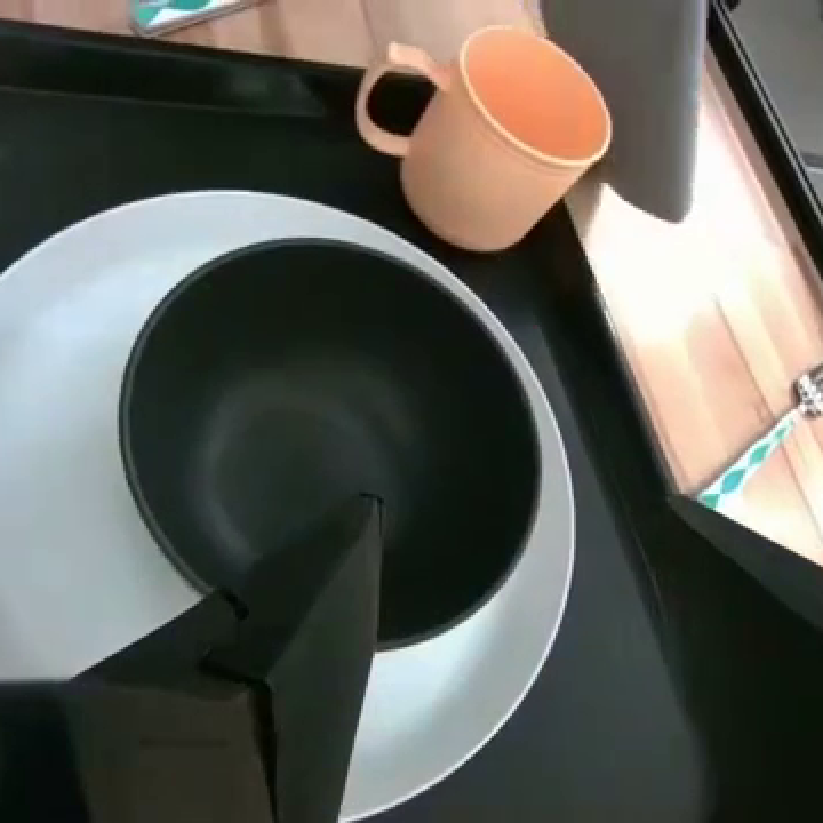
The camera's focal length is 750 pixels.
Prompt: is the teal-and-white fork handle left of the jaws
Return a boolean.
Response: false

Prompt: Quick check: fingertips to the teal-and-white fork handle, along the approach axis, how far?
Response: That'd be 0.297 meters.

